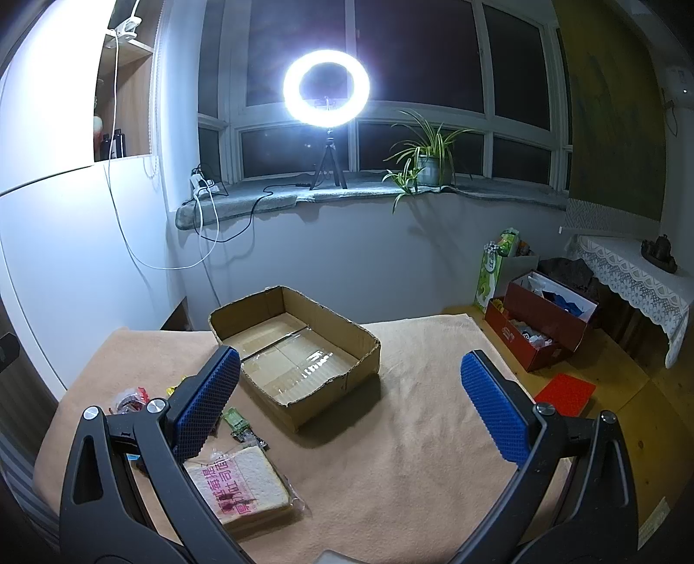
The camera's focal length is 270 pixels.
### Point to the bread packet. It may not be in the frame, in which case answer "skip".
240,487

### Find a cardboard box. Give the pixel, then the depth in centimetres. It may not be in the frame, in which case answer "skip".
347,380, 31 cm

